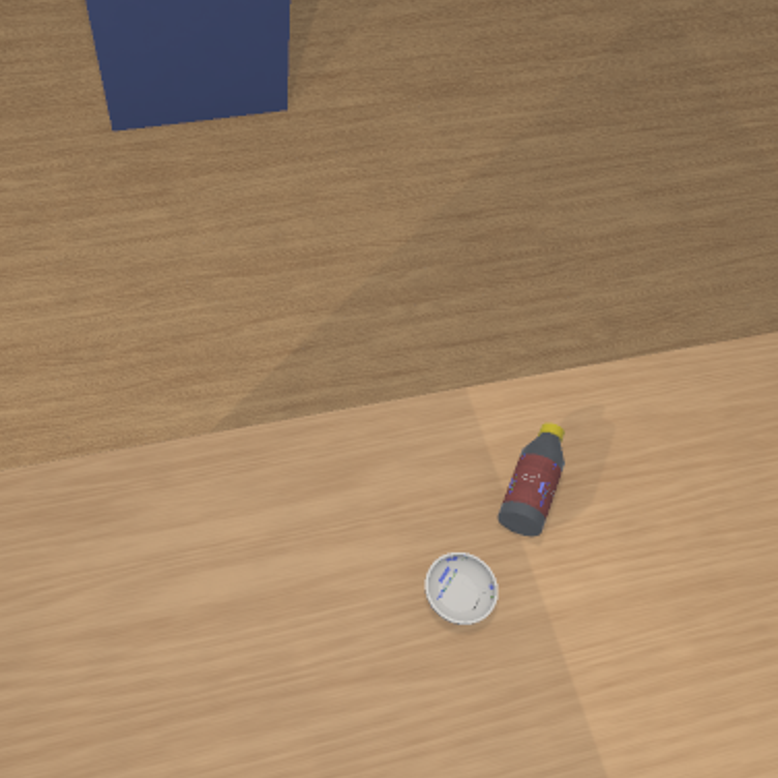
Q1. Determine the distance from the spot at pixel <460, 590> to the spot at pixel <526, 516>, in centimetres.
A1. 11.6 centimetres

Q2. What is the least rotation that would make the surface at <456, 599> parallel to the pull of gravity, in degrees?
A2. 89 deg

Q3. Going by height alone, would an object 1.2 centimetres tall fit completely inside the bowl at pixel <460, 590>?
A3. Yes

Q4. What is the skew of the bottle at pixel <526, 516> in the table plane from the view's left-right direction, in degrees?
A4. 68 deg

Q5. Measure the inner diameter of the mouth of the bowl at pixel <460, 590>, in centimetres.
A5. 7.8 centimetres

